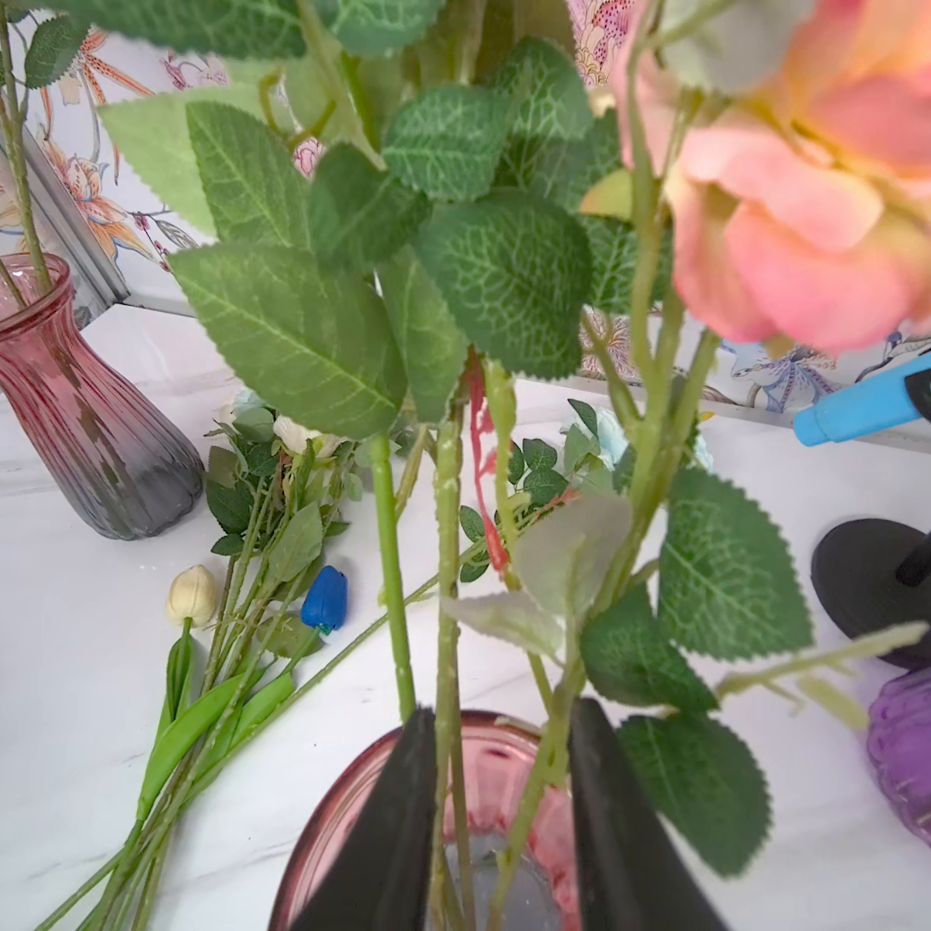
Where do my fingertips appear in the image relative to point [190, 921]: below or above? above
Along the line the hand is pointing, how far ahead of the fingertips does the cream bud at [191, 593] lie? about 25.4 cm
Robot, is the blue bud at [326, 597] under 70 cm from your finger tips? yes
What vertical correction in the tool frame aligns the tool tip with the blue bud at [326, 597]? 18.6 cm down
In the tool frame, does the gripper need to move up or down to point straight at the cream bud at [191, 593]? down
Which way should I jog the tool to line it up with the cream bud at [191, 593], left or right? left
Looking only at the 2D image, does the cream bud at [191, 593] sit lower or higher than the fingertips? higher
